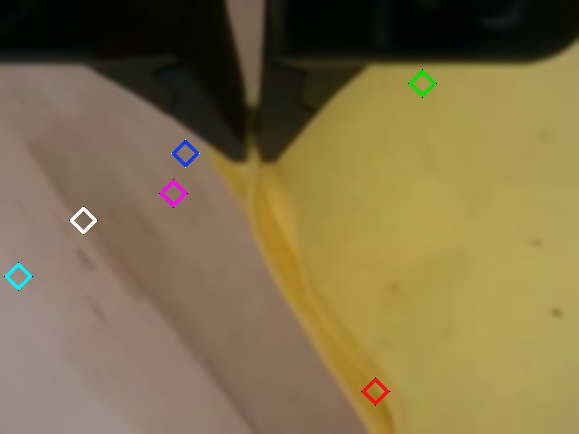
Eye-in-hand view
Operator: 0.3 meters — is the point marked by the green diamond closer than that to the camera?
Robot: yes
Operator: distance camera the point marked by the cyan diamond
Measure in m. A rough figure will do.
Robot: 0.15
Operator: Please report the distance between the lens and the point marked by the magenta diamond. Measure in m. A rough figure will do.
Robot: 0.15
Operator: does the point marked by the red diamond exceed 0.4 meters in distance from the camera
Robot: no
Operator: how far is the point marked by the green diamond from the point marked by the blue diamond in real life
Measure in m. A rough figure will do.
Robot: 0.09
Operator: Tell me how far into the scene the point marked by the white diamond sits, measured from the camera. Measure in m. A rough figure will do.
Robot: 0.15
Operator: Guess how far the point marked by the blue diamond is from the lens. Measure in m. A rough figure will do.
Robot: 0.15
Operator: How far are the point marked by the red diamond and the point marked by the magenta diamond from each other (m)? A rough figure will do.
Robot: 0.11
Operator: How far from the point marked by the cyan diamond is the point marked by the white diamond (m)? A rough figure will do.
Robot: 0.04
